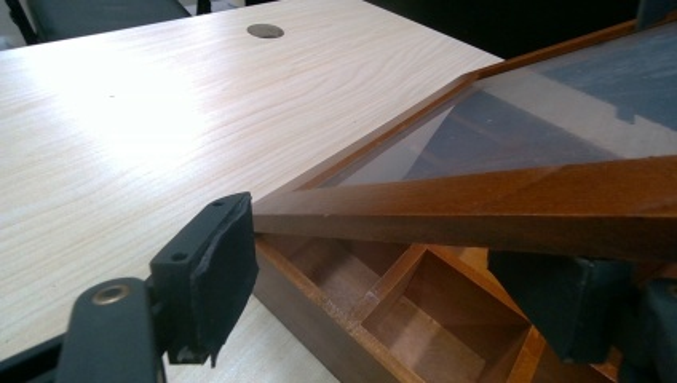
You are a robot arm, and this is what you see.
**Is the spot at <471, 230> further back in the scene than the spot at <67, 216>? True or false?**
false

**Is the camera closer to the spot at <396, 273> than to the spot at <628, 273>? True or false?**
false

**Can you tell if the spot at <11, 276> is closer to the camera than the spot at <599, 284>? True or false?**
false

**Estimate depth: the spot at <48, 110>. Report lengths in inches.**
11.4 in

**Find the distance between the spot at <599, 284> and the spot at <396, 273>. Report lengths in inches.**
4.2 in

